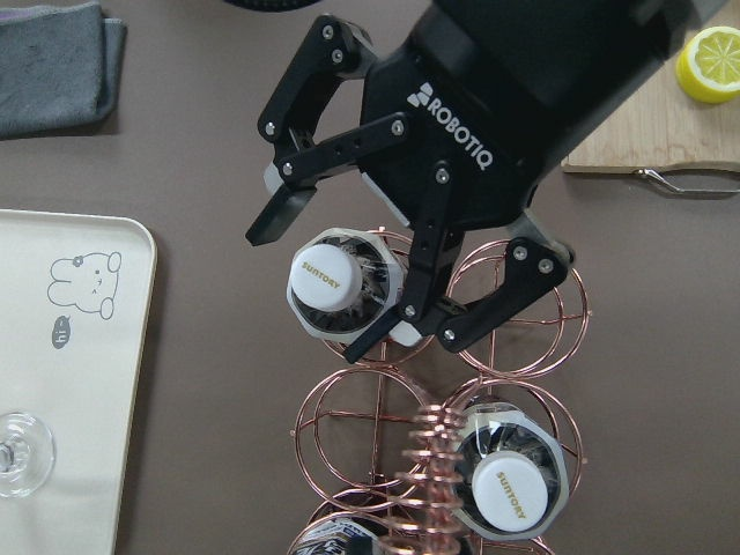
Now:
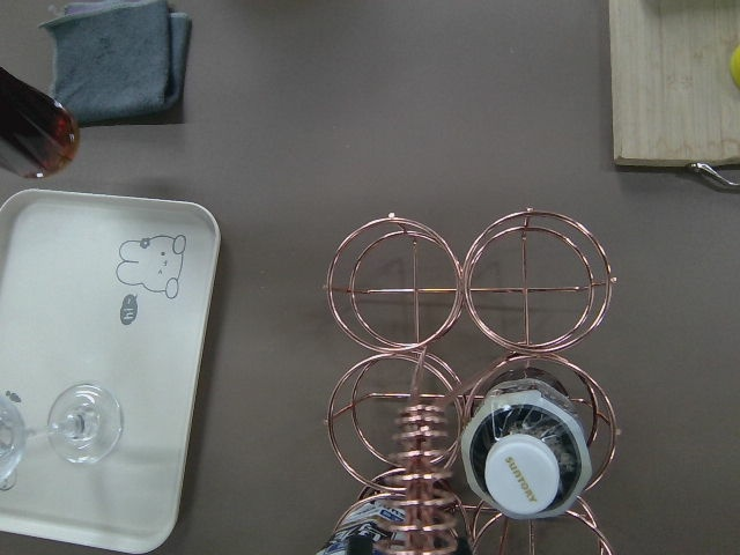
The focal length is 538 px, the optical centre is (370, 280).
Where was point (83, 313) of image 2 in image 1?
[13, 337]
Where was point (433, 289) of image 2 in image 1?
hidden
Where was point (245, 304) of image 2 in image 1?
[185, 323]
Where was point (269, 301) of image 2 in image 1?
[210, 319]
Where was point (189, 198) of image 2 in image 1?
[124, 212]
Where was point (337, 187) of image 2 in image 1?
hidden
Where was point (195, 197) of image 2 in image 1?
[132, 211]
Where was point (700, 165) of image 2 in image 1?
[646, 172]
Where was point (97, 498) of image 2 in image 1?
[29, 534]
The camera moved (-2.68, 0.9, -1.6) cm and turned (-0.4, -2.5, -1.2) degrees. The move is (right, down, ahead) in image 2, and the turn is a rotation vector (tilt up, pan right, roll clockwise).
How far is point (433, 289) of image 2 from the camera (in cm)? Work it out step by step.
In image 1: hidden, so can't triangulate
Depth ≈ 47.2 cm
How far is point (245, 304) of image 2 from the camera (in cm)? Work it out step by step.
In image 1: (185, 323)
Lens distortion: small
Corrected for the turn = (185, 323) rotated by (0.4, 2.5, 1.2) degrees = (210, 315)
Parallax in x = 210 - 245 = -35 px
Pixels from centre = 210 - 370 = -160 px
Depth = (focal length × move right - pixels from centre × move ahead) / parallax = (538 × (-2.68) - (-160) × (-1.6)) / (-35) = (-1441.84 - 256) / (-35) = -1697.84 / (-35) = 48.5 cm
